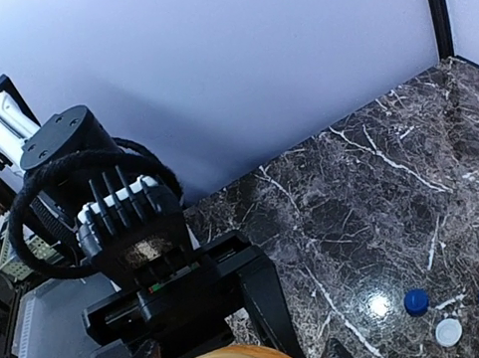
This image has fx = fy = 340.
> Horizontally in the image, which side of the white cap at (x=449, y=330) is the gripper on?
Left
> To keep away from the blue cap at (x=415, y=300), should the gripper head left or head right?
Left
